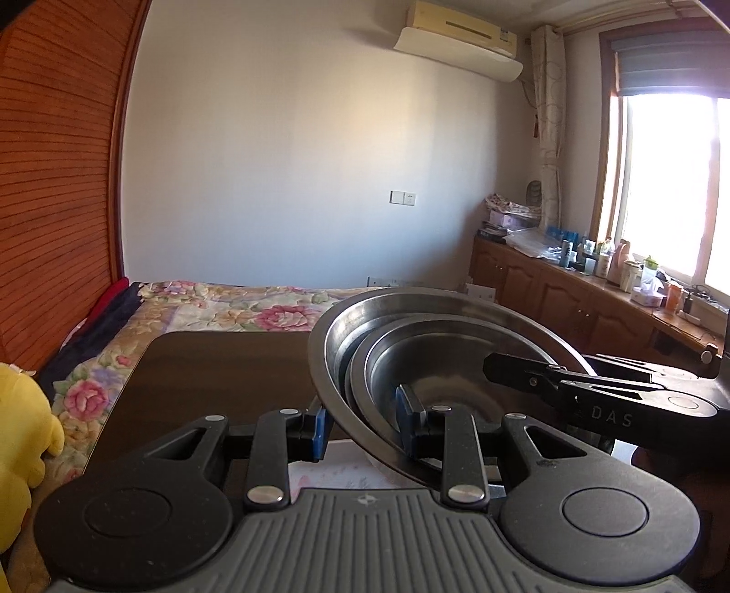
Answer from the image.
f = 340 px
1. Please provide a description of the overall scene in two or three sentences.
The photograph shows an indoor room with a pale wall, a wall-mounted air conditioner and a bright window above a wooden cabinet crowded with bottles and other items. In the foreground, a black gripper is positioned at metal bowls above a dark tabletop. Beyond the tabletop lies a surface covered with flower-patterned fabric, beside a reddish-brown panel on the left.
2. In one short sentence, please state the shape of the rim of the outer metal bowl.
The rim of the outer metal bowl is round.
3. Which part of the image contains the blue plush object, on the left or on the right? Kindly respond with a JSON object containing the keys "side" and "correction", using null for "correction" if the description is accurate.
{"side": "left", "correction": "The plush object is yellow, not blue."}
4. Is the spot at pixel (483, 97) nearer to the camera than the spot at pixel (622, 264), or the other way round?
the spot at pixel (622, 264)
